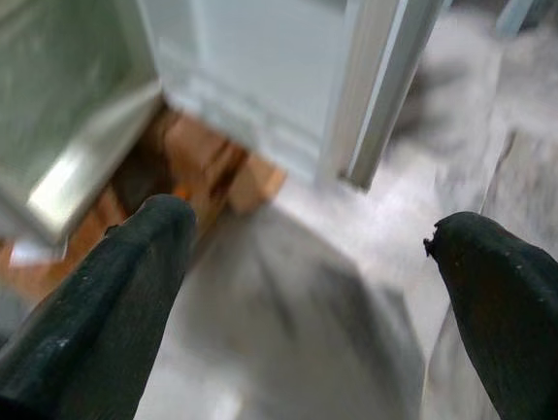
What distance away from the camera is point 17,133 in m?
0.469

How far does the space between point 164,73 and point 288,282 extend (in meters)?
0.482

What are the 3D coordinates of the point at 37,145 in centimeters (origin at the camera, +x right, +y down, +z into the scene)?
(-31.0, -8.3, 50.2)

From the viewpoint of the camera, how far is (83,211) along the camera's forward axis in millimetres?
593

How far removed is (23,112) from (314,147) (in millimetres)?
373

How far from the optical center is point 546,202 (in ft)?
3.326

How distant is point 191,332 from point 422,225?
0.581 metres

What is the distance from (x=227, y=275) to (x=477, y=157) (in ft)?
2.443

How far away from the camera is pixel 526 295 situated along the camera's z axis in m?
0.069

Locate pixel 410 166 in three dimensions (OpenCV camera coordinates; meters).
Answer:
(0.343, -0.113, 1.033)

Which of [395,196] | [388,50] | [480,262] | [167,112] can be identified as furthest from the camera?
[395,196]

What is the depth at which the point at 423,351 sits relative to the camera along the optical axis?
0.803 m

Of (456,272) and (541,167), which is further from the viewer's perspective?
(541,167)

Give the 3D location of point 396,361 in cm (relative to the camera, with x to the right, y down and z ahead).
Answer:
(23.4, 30.1, 78.9)

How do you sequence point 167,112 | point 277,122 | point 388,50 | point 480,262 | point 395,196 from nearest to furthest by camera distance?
point 480,262
point 388,50
point 277,122
point 167,112
point 395,196

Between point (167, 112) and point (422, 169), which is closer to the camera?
point (167, 112)

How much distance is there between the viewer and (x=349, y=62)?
421mm

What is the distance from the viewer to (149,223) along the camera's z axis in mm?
82

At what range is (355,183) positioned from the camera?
0.634 meters

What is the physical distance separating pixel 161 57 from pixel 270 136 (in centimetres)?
22.6

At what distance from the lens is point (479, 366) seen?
8.4 centimetres

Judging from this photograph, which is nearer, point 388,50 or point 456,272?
point 456,272

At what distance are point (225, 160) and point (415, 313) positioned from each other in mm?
527
